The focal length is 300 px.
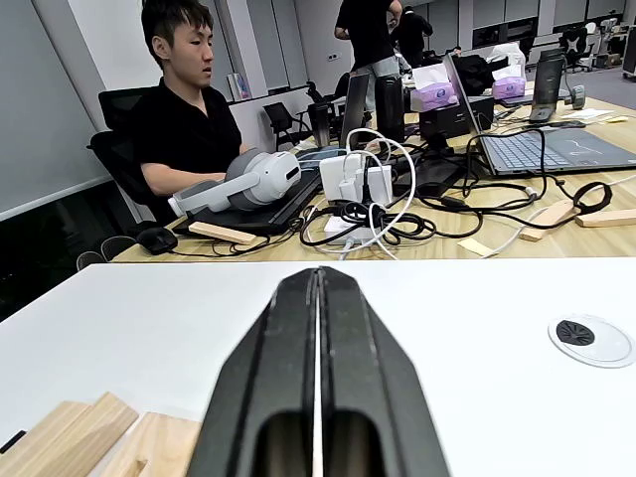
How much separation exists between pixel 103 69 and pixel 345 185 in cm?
136.1

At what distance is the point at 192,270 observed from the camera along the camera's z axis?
0.482 meters

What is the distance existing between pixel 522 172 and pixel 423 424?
2.171 feet

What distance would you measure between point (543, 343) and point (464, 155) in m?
0.561

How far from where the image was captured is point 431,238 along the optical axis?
0.441 m

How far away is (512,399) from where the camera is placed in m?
0.214

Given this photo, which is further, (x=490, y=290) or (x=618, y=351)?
(x=490, y=290)

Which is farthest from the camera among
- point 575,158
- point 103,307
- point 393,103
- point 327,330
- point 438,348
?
point 393,103

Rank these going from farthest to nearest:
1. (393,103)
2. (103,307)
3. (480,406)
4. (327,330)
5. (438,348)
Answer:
(393,103) > (103,307) > (438,348) > (480,406) > (327,330)

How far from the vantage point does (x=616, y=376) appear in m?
0.212

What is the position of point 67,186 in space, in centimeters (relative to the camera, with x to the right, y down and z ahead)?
(-109.2, -30.5, 131.2)

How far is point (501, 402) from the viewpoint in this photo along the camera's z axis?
0.214m

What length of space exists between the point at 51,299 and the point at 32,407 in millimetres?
255

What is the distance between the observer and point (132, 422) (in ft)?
0.817

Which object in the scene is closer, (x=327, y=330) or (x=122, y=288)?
(x=327, y=330)

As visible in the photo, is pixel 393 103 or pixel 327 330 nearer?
pixel 327 330

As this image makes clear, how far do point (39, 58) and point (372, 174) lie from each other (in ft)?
5.056

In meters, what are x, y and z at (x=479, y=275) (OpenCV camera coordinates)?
(0.180, 0.022, 0.338)

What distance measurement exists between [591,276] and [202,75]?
1.020 m

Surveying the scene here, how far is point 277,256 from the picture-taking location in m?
0.489

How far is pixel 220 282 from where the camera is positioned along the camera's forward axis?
43.5 centimetres

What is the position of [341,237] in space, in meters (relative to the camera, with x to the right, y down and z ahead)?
(0.036, -0.030, 0.465)

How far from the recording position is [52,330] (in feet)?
1.330
